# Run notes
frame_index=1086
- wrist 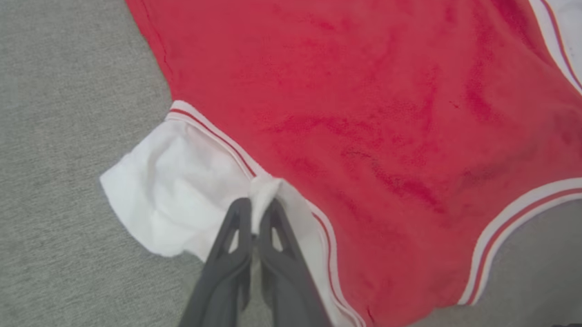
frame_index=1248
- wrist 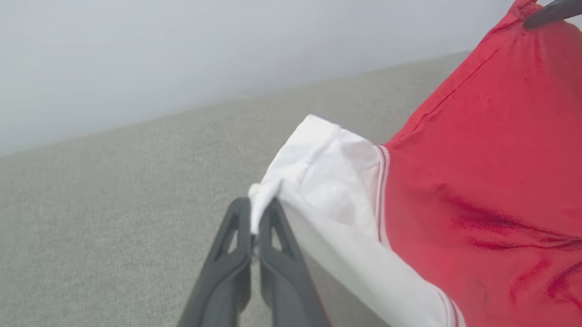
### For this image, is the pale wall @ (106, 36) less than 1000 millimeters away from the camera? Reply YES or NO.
YES

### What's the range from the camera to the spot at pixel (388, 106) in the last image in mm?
439 millimeters

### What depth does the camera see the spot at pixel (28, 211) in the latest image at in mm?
314 millimeters

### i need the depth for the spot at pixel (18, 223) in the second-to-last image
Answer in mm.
165 millimeters

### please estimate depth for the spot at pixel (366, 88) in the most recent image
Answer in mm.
481 millimeters

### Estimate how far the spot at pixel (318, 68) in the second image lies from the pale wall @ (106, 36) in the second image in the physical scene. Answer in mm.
394 millimeters

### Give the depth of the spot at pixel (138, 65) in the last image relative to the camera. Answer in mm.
576 millimeters

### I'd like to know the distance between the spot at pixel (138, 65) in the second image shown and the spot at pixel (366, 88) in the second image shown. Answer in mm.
382 millimeters

